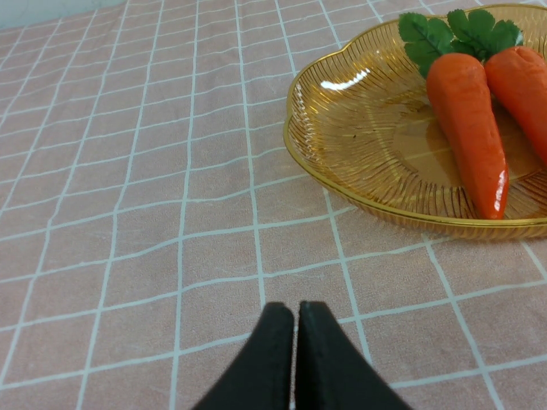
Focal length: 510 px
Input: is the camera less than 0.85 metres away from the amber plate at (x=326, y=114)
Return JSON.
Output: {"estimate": true}
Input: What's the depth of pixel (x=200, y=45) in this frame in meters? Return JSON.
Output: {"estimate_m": 0.55}
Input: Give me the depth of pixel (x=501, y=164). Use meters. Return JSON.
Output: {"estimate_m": 0.29}
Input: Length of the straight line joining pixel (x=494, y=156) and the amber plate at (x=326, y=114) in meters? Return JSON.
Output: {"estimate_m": 0.13}
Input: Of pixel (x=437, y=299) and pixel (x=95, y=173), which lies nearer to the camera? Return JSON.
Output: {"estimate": "pixel (x=437, y=299)"}
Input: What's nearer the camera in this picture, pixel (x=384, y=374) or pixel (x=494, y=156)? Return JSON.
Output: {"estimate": "pixel (x=384, y=374)"}
